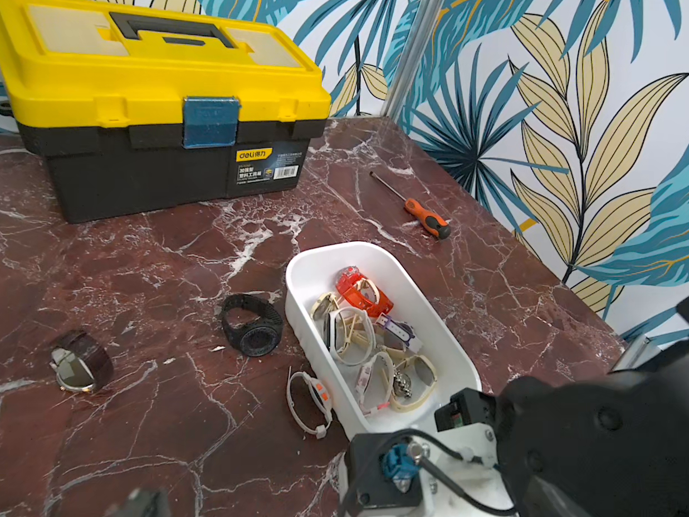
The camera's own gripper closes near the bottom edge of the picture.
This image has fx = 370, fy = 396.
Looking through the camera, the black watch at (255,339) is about 0.40 m away.
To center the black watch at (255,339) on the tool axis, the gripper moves 0.10 m left and 0.14 m down.
